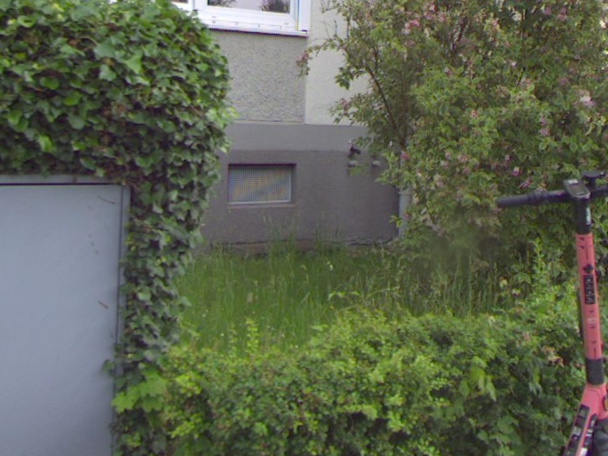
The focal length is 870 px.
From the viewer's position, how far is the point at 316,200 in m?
8.92

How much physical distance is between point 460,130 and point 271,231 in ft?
8.93

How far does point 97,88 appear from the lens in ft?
9.77

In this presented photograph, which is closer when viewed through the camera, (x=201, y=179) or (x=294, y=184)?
(x=201, y=179)

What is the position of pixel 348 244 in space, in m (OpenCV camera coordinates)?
(0.44, 0.15, 9.10)

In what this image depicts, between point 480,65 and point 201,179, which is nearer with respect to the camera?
point 201,179

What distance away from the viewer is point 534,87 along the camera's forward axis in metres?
5.69

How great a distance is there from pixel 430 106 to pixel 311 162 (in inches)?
135

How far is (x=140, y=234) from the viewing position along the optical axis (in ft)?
10.5

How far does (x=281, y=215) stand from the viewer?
8.66 metres

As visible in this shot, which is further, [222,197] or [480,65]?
[222,197]

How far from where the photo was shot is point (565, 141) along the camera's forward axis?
545cm

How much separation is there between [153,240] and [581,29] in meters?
3.52

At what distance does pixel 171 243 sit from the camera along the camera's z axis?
336cm

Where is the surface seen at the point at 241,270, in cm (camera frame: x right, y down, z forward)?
(-50, 31, 693)

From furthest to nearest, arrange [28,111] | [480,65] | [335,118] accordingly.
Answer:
[335,118] > [480,65] > [28,111]

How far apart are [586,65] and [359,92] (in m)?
2.32

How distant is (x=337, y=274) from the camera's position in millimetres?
6886

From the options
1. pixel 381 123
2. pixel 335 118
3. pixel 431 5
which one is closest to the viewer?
pixel 431 5

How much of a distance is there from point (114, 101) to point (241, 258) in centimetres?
462

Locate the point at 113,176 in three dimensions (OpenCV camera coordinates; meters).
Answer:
(-0.70, -0.18, 3.14)

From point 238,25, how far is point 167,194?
512 cm

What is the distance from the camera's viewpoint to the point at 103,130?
305 cm
